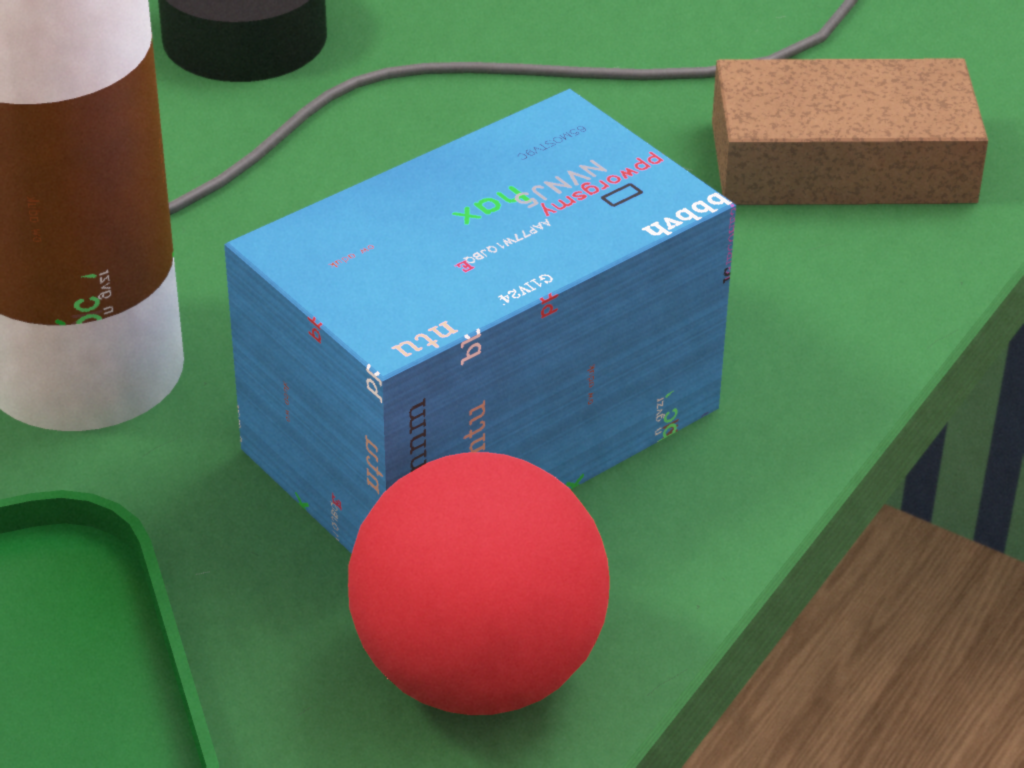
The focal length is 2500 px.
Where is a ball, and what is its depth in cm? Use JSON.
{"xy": [478, 584], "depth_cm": 60.3}
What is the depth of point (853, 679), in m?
1.537
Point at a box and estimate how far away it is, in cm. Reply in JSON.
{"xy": [847, 131], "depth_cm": 80.1}
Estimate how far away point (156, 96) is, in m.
0.688
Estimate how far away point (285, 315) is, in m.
0.661
